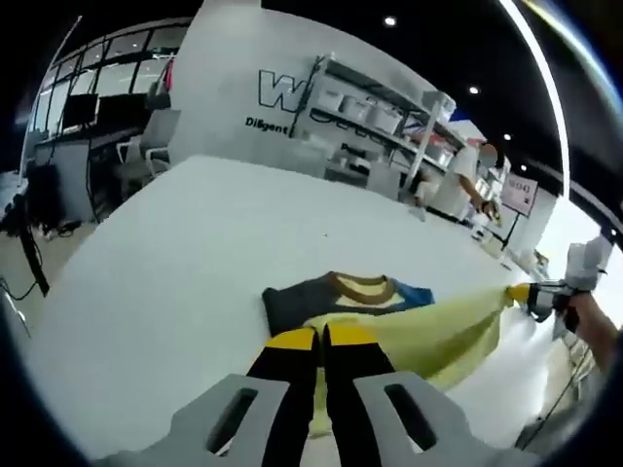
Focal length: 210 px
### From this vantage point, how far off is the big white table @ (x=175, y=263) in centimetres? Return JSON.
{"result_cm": 24.6}

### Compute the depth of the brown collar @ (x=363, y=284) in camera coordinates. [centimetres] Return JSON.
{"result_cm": 34.4}

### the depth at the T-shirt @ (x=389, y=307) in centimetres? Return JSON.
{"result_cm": 30.6}

